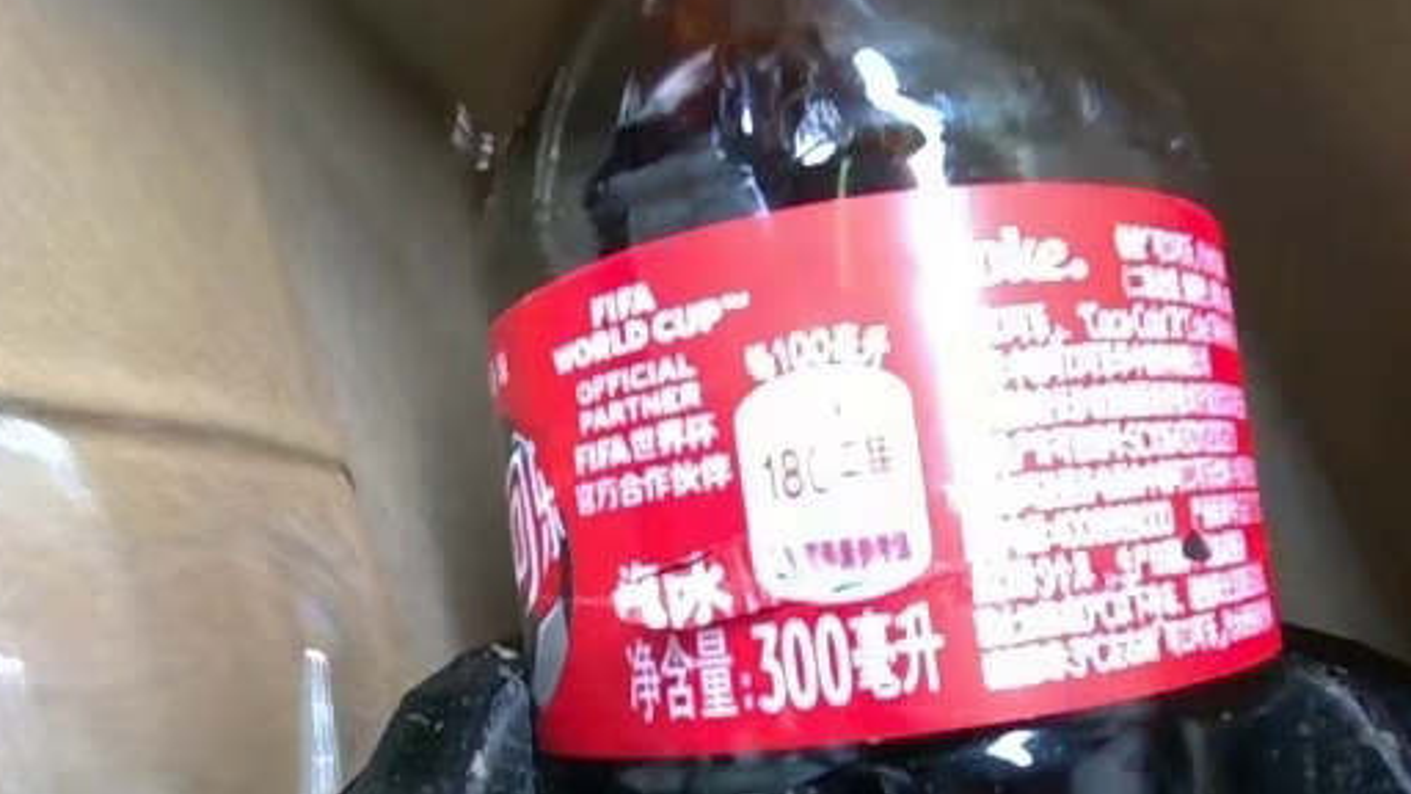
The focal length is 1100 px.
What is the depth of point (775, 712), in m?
0.070
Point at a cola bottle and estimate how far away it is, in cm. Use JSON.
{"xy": [866, 373], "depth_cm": 7.1}
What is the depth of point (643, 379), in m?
0.074
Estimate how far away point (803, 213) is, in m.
0.071
